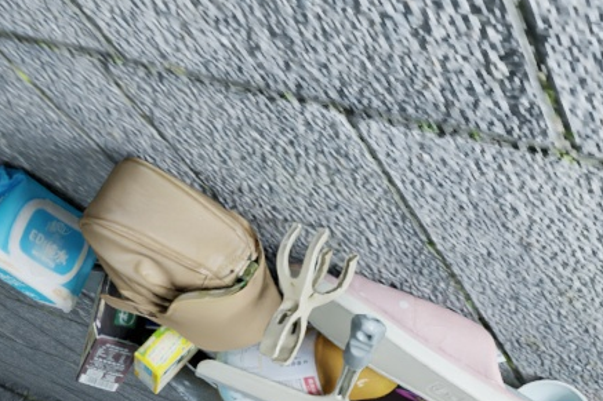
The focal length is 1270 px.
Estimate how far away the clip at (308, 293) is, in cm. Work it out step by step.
Edges: (356, 255), (273, 361)
Actual size ~ 9.8 cm
Size in pixels = sqrt((356 - 273)**2 + (361 - 255)**2) = 135 px
Distance = focal length * actual size / size in pixels = 1270 * 9.8 / 135 = 92.2 cm
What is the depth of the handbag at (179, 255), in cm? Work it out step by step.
Edges: (86, 208), (273, 314)
Actual size ~ 16.7 cm
Size in pixels = sqrt((273 - 86)**2 + (314 - 208)**2) = 215 px
Distance = focal length * actual size / size in pixels = 1270 * 16.7 / 215 = 98.6 cm
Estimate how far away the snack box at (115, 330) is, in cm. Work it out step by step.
Edges: (101, 268), (91, 387)
Actual size ~ 11.1 cm
Size in pixels = sqrt((101 - 91)**2 + (387 - 268)**2) = 119 px
Distance = focal length * actual size / size in pixels = 1270 * 11.1 / 119 = 118.5 cm
